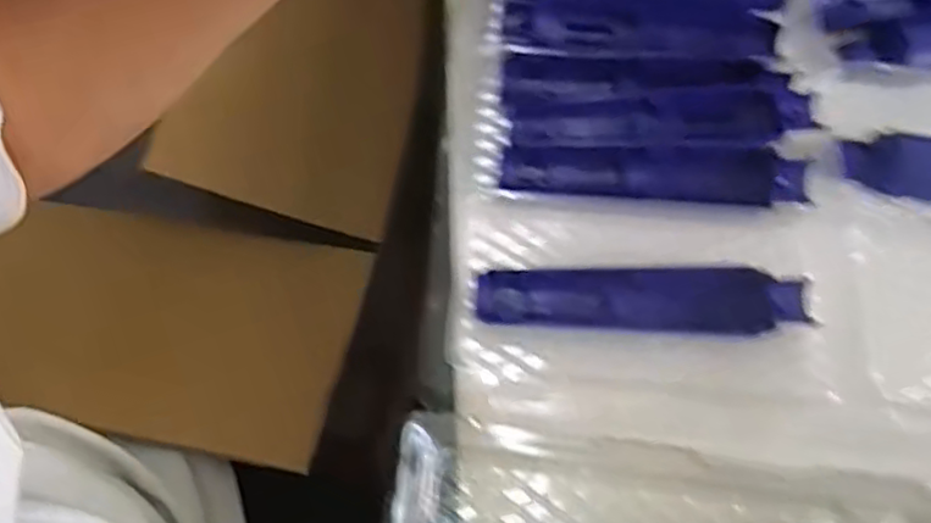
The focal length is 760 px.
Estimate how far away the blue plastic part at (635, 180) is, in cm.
42.6
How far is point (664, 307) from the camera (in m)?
0.389
